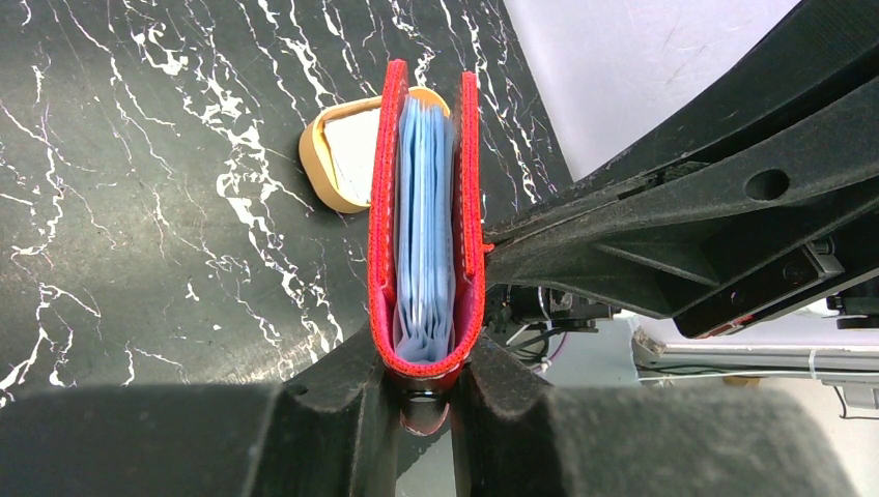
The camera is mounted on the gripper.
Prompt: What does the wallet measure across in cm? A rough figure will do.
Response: about 2 centimeters

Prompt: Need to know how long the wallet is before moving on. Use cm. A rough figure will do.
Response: about 6 centimeters

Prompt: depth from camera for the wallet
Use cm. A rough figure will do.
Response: about 9 centimeters

